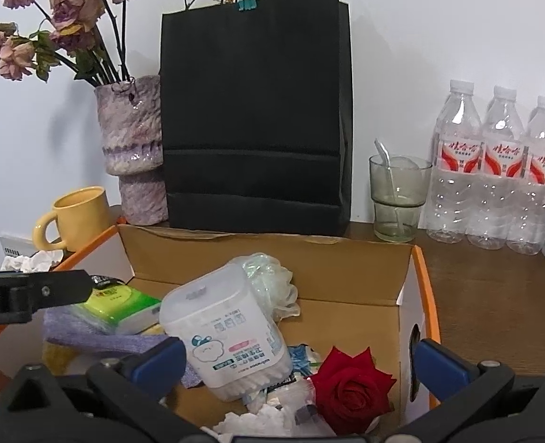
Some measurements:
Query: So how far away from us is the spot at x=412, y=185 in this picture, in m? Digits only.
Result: 0.422
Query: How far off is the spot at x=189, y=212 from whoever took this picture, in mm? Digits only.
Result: 501
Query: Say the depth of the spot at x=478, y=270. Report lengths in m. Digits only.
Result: 0.381
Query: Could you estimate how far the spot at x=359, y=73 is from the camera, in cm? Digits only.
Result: 45.8
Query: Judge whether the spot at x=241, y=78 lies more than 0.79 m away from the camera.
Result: Nope.
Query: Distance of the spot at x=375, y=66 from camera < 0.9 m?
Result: Yep.
